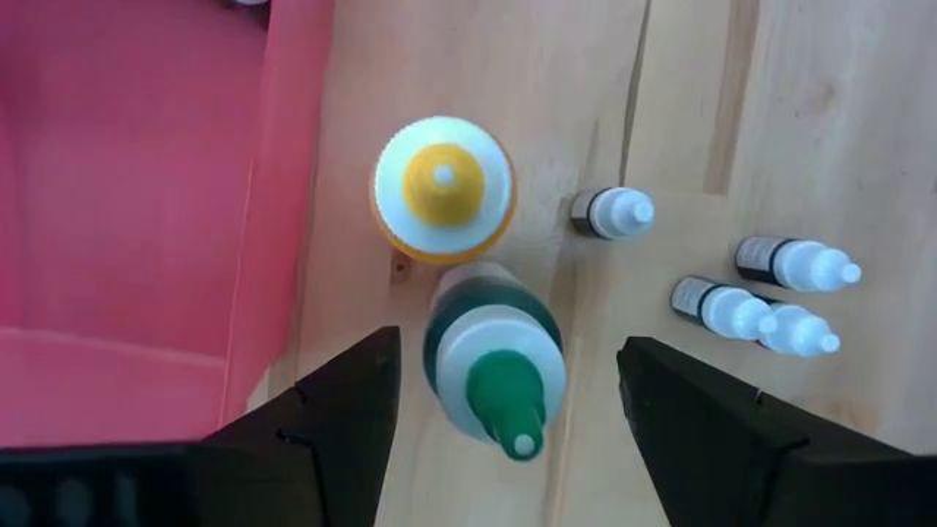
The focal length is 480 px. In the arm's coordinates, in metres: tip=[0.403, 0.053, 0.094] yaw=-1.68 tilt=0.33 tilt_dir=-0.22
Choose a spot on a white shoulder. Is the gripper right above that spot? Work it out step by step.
White shoulder: pixel (457, 344)
Spot straight below the gripper: (516, 350)
Offset right in the image ≈ -0.013 m
Offset up in the image ≈ 0.004 m
Image right, in the arm's axes = (cos(yaw), sin(yaw)) = (cos(-1.68), sin(-1.68)) = (-0.109, -0.994)
Image up, in the arm's axes = (-sin(yaw), cos(yaw)) = (0.994, -0.109)
Move = offset right × image right + offset up × image up = -0.013 × (-0.109, -0.994) + 0.004 × (0.994, -0.109) = (0.005, 0.012) m
New position = tip + move = (0.403, 0.053) + (0.005, 0.012) = (0.408, 0.065) m
Length of the move = √(0.005² + 0.012²) = 0.013 m
Lined up (within 0.02 m)? 0.013 < 0.02, so yes
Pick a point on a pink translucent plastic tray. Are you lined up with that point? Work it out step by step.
Pink translucent plastic tray: pixel (132, 191)
Spot straight below the gripper: (516, 350)
Offset right in the image ≈ -0.138 m
Offset up in the image ≈ 0.047 m
Image right, in the arm's axes = (cos(yaw), sin(yaw)) = (cos(-1.68), sin(-1.68)) = (-0.109, -0.994)
Image up, in the arm's axes = (-sin(yaw), cos(yaw)) = (0.994, -0.109)
Move = offset right × image right + offset up × image up = -0.138 × (-0.109, -0.994) + 0.047 × (0.994, -0.109) = (0.062, 0.132) m
New position = tip + move = (0.403, 0.053) + (0.062, 0.132) = (0.465, 0.185) m
Length of the move = √(0.062² + 0.132²) = 0.146 m
Lined up (within 0.02 m)? 0.146 ≥ 0.02, so no
